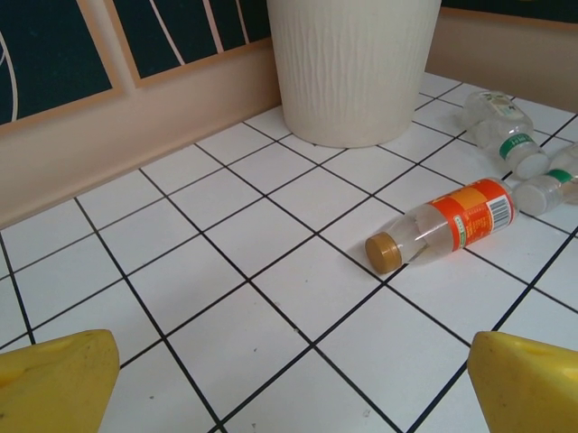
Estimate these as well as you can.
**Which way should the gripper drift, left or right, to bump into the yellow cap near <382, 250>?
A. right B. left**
A

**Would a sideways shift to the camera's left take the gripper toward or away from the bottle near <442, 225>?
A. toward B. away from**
B

